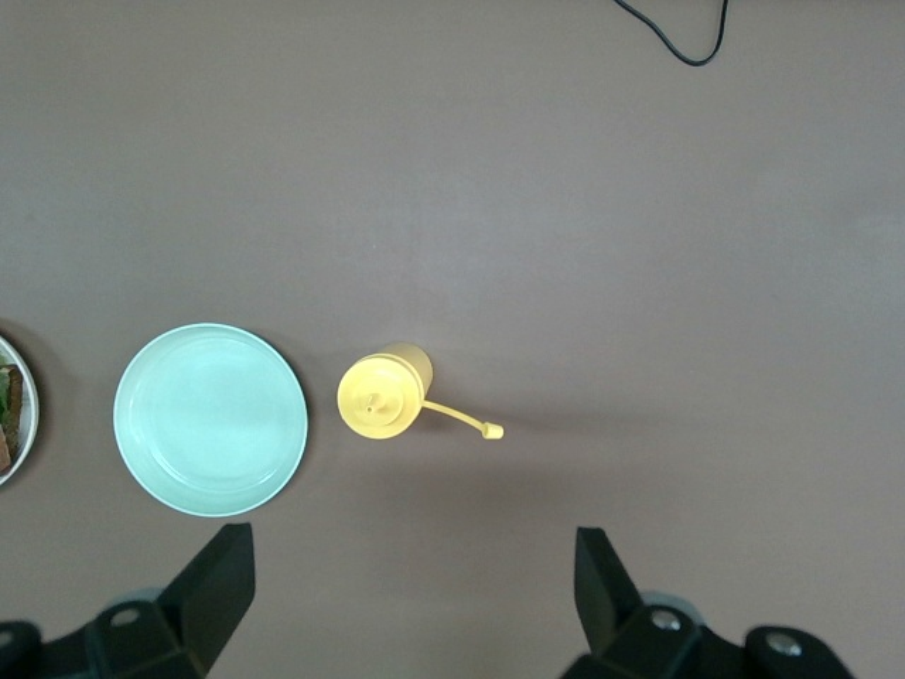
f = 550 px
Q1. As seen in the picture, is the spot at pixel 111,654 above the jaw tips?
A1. no

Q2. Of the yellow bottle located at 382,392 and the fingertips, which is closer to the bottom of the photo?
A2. the fingertips

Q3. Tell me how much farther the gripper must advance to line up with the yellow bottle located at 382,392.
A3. ~23.7 cm

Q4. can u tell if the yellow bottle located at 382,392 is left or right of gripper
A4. left

